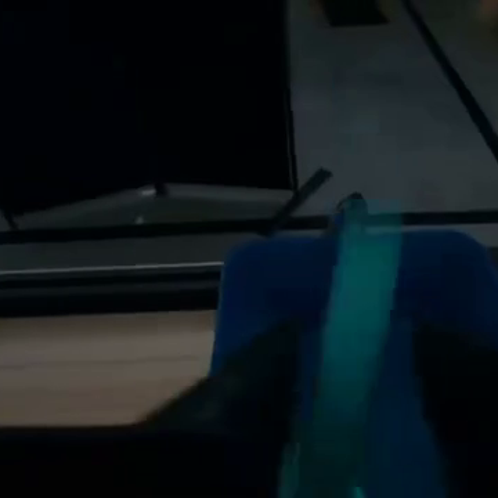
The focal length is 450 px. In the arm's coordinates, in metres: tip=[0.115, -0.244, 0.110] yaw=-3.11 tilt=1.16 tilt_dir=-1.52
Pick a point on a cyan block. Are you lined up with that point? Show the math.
Cyan block: at (347, 332)
Spot straight below the gripper: below the image
Error right in the image ≈ -0.003 m
Error up in the image ≈ -0.013 m (measured in the arm's xy plane; from this camera angle, the point appears above the landing spot)
Image right, in the arm's axes = (cos(yaw), sin(yaw)) = (cos(-3.11), sin(-3.11)) = (-1.000, -0.032)
Image up, in the arm's axes = (-sin(yaw), cos(yaw)) = (0.032, -1.000)
Move = error right × image right + error up × image up = -0.003 × (-1.000, -0.032) + (-0.013) × (0.032, -1.000) = (0.003, 0.013) m
New position = tip + move = (0.115, -0.244) + (0.003, 0.013) = (0.118, -0.231) m
Length of the move = √(0.003² + 0.013²) = 0.013 m
Lined up (within 0.02 m)? 0.013 < 0.02, so yes
